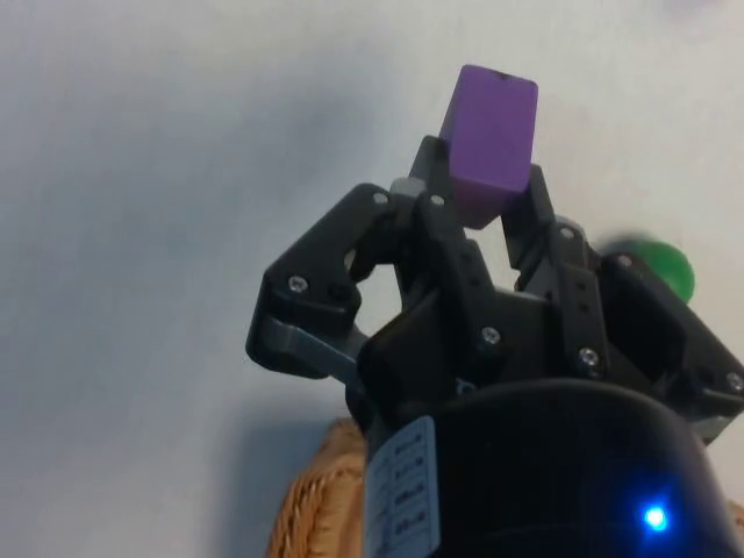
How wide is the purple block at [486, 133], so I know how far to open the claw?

~1.0 inches.

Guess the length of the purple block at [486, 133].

~1.9 inches.

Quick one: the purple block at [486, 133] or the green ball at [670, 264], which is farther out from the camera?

The green ball.

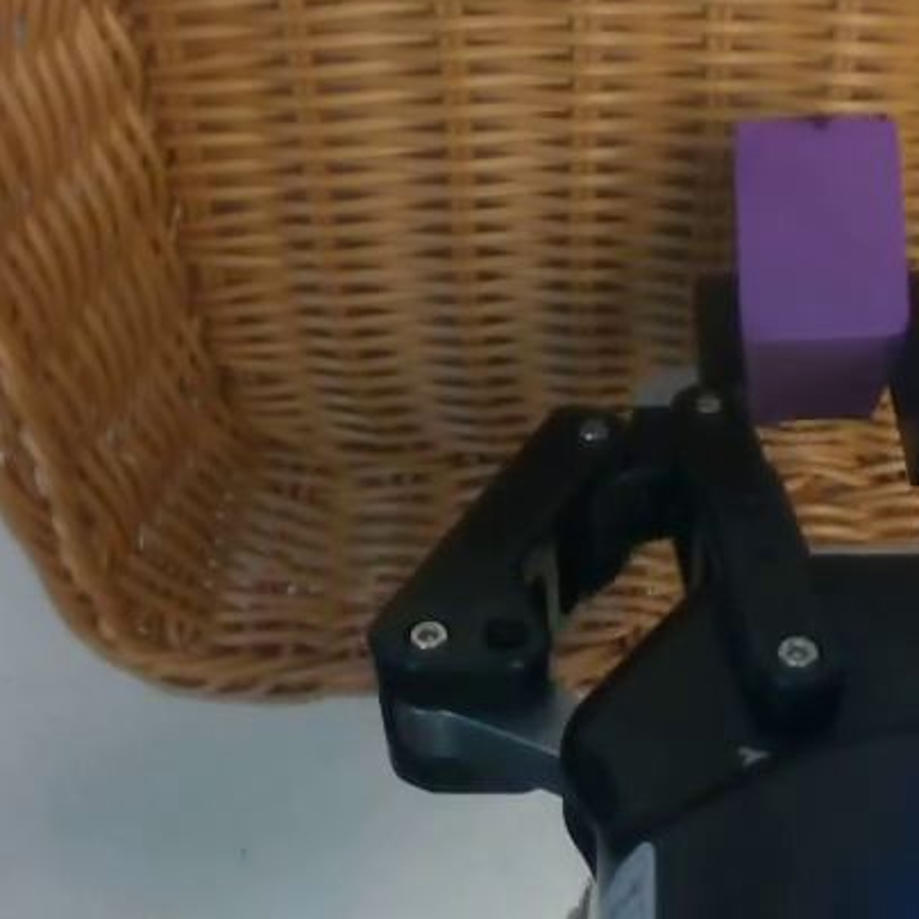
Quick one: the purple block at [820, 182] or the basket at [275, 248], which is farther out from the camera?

The basket.

